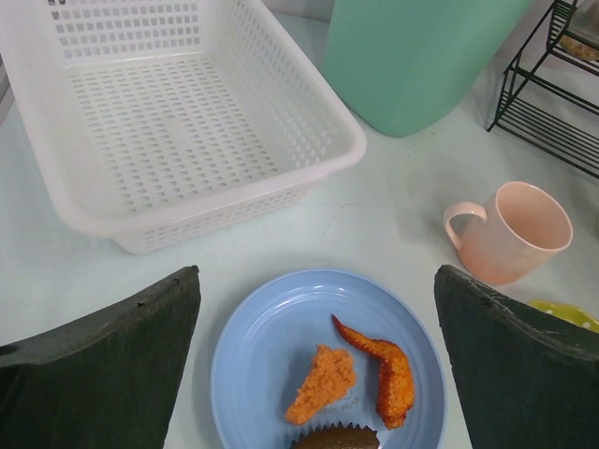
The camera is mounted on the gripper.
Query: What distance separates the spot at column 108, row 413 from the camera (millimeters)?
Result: 88
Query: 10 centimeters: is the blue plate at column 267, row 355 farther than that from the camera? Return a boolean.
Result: True
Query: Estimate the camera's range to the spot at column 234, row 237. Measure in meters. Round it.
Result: 0.41
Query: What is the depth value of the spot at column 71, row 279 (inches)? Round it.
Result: 14
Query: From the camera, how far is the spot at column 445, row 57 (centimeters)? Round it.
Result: 44
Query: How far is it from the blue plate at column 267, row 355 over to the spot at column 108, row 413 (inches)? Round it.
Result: 11
